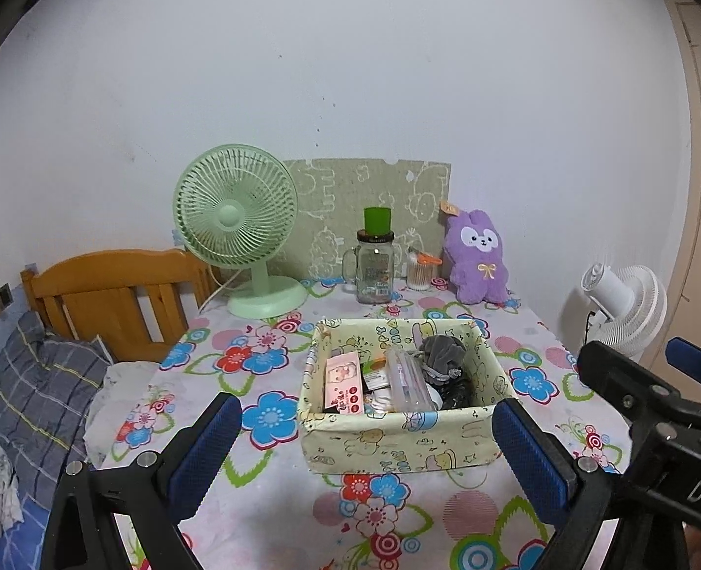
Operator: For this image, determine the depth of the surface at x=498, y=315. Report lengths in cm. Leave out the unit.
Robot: 55.3
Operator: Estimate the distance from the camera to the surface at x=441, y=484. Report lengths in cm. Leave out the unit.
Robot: 24.5
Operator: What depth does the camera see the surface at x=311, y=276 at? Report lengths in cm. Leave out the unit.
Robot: 73.8
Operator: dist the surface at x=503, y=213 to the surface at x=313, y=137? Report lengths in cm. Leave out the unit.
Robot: 49.0
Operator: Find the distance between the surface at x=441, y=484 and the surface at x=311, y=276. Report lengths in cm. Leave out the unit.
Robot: 57.1
